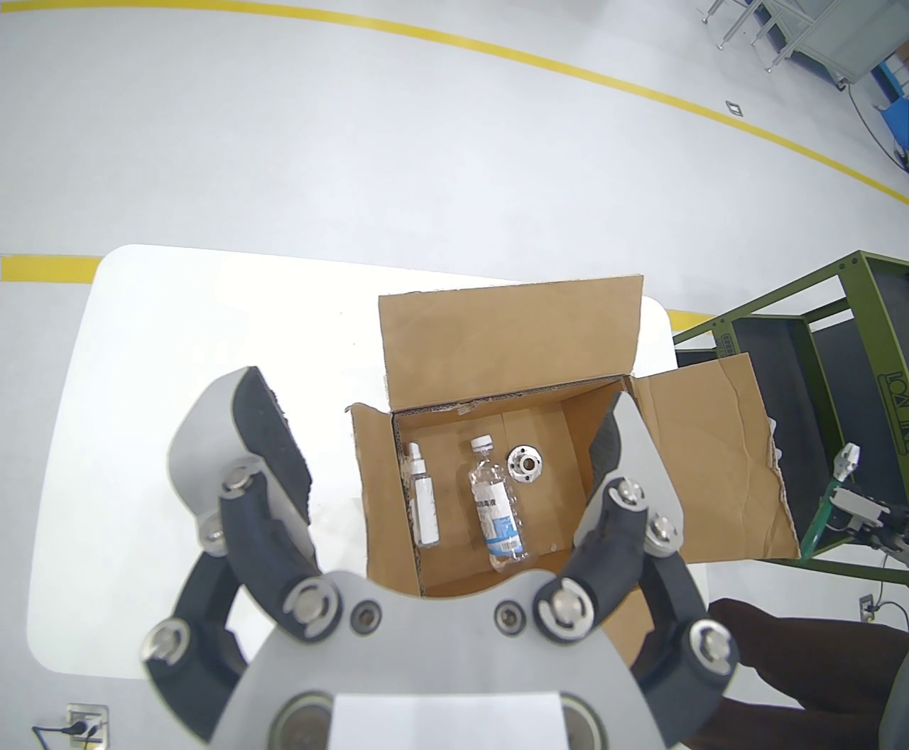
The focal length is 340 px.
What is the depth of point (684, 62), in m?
2.107
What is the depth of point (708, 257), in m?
1.644
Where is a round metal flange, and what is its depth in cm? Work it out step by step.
Position in the image: (524, 462)
Opposite edges: (524, 444), (524, 483)
Size in the image = 483 - 444 = 39 px
True size ≈ 5.8 cm
Distance from the camera = focal length * true size / size in the image = 340 * 5.8 / 39 = 50.6 cm
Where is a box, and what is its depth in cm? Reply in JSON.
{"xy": [506, 340], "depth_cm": 35.9}
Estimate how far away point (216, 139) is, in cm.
123.8
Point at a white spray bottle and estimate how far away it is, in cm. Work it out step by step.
Position in the image: (422, 498)
Opposite edges: (415, 442), (427, 546)
Size in the image = sqrt((427 - 415)^2 + (546 - 442)^2) = 105 px
True size ≈ 13.9 cm
Distance from the camera = focal length * true size / size in the image = 340 * 13.9 / 105 = 45.0 cm
